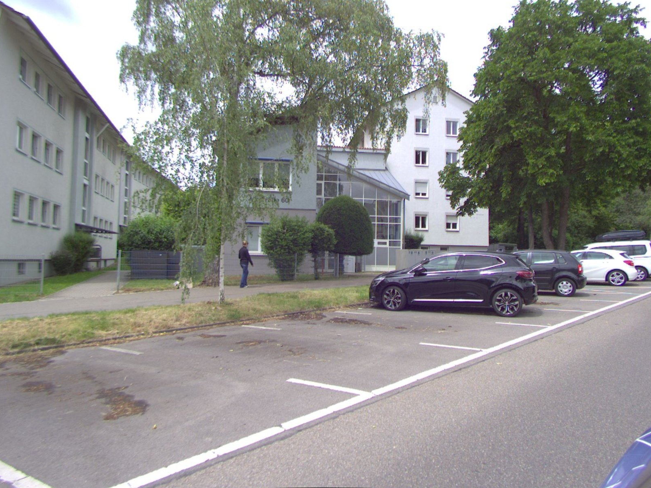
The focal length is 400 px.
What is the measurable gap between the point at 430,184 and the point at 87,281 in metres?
26.3

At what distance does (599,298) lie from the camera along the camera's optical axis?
1138 cm

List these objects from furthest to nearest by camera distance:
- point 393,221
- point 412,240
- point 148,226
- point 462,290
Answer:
point 412,240
point 393,221
point 148,226
point 462,290

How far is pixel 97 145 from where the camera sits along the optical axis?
25.8 m

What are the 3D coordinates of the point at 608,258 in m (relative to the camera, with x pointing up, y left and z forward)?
(-0.57, -11.26, 16.10)

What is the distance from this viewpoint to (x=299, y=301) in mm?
10197

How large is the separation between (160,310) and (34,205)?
498 inches

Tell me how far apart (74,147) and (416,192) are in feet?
89.4

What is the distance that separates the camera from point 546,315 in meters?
8.75

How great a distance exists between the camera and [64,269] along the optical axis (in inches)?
741

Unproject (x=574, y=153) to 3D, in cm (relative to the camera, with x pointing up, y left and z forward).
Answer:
(449, -1292, 2088)

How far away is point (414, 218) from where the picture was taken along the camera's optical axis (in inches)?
1321

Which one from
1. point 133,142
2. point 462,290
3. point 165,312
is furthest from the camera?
point 462,290

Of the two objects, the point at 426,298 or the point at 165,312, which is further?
the point at 426,298

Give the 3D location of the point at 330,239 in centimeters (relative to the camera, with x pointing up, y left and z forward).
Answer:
(19, -22, 1806)

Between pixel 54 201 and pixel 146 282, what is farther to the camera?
pixel 54 201

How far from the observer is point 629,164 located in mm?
17914

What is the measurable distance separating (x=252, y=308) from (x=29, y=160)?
527 inches

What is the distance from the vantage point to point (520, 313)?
900 centimetres

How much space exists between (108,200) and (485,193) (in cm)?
2462

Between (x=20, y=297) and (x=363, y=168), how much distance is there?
25.2 meters

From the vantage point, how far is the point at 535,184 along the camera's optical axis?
20610 mm

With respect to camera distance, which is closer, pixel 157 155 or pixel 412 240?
pixel 157 155
